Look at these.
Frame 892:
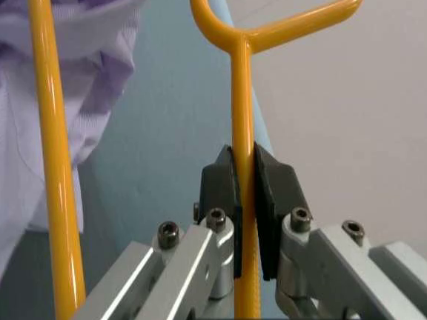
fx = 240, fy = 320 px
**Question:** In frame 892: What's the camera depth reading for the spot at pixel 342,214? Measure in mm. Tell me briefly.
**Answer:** Depth: 611 millimetres.

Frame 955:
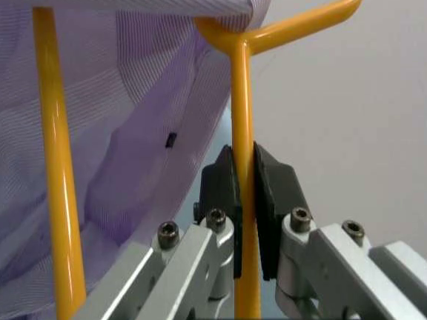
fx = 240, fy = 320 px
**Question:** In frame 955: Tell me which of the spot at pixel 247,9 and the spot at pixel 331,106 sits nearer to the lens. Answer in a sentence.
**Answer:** Pretty sure it's the spot at pixel 247,9.

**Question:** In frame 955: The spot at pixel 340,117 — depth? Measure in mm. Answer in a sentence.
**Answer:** It's about 605 millimetres away.

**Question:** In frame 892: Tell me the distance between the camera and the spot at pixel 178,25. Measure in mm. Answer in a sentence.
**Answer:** Its depth is about 529 millimetres.

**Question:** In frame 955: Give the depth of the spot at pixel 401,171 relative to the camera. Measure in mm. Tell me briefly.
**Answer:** 565 millimetres.

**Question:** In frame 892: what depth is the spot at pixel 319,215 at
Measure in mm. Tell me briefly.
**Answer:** Maybe 619 millimetres.

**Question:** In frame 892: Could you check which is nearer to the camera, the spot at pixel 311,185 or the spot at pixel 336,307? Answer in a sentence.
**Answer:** The spot at pixel 336,307 is closer.

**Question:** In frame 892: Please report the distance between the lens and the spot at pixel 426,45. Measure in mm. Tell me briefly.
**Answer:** 577 millimetres, roughly.

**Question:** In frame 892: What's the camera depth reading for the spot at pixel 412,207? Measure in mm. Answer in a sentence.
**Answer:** The spot at pixel 412,207 sits about 581 millimetres away.

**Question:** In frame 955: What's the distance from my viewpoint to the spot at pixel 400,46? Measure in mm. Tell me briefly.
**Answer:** Looks like 579 millimetres.

